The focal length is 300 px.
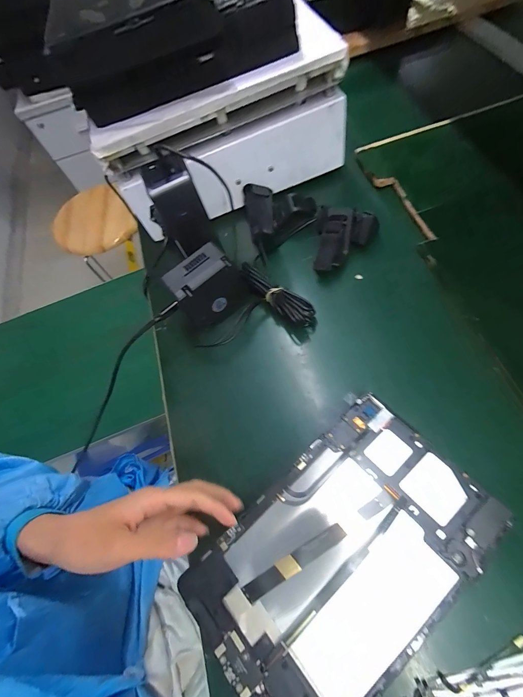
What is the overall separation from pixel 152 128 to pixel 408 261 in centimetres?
32.6

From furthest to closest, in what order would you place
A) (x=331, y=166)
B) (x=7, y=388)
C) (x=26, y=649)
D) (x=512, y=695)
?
1. (x=7, y=388)
2. (x=331, y=166)
3. (x=26, y=649)
4. (x=512, y=695)

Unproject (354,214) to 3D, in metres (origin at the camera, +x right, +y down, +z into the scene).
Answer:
(0.115, -0.161, 0.370)

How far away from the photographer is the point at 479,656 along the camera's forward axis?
20.3 cm

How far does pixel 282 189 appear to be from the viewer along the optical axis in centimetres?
44.9

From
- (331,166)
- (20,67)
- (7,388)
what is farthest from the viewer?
(20,67)

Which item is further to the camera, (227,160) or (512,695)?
(227,160)

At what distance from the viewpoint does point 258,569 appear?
0.784 feet

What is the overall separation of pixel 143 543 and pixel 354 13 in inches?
35.73

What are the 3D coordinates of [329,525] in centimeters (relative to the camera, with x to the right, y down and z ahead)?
(5.8, 15.1, 24.2)

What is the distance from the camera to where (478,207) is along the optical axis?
1.202 feet

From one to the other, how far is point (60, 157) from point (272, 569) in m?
1.599

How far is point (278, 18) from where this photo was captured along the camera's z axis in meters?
0.321

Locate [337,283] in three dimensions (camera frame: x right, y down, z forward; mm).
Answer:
(99, -82, 386)

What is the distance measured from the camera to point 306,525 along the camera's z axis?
0.247m

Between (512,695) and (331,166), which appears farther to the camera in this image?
(331,166)

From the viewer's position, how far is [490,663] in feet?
0.656

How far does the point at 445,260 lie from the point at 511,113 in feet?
0.941

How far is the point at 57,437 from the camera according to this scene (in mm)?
646

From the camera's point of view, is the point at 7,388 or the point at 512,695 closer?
the point at 512,695

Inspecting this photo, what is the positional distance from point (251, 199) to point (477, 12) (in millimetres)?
617

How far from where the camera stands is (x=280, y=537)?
24.8cm

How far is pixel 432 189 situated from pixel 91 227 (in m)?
0.970
